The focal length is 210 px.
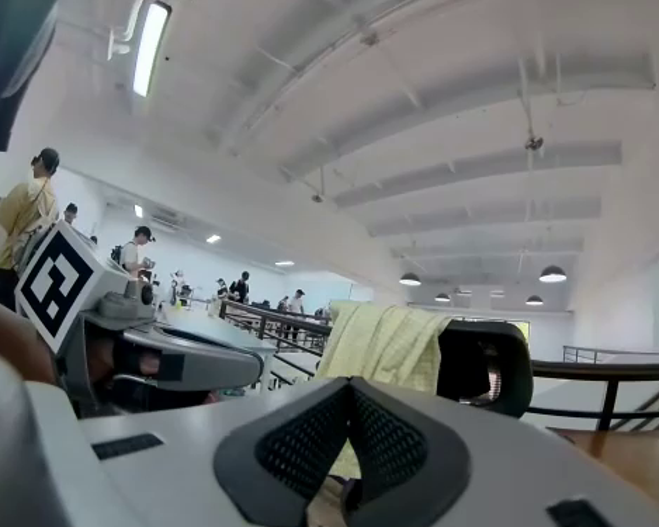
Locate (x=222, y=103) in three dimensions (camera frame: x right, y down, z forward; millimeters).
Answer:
(-1433, -2082, 2310)

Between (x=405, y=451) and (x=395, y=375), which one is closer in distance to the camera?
(x=405, y=451)

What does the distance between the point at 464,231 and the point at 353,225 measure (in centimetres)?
243.8

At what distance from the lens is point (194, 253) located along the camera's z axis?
15.174ft

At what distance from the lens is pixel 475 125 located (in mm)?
1991

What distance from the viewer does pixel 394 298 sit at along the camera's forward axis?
18.784 feet

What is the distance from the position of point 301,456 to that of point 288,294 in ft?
17.620

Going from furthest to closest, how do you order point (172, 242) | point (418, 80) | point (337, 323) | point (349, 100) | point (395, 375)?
point (172, 242) → point (349, 100) → point (418, 80) → point (337, 323) → point (395, 375)

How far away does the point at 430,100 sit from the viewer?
6.340ft

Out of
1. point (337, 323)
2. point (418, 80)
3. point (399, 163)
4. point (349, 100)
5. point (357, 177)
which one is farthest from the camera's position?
point (357, 177)

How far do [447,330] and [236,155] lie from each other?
397.3 centimetres

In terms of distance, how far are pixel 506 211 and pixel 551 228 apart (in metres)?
0.997

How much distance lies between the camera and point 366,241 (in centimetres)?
507.5

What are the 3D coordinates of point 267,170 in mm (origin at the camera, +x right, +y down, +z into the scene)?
(-1116, -1645, 3612)

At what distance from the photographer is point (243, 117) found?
252.2cm

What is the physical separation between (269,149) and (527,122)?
360.9cm

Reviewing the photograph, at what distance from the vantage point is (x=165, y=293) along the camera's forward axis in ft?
13.864

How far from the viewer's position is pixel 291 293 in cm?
530.1

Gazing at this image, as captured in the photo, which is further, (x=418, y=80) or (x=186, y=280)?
(x=186, y=280)

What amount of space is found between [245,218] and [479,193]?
13.333ft

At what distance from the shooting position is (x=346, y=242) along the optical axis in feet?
15.696

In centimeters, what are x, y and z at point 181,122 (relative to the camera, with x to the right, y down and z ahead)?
(-228.7, -213.6, 263.3)
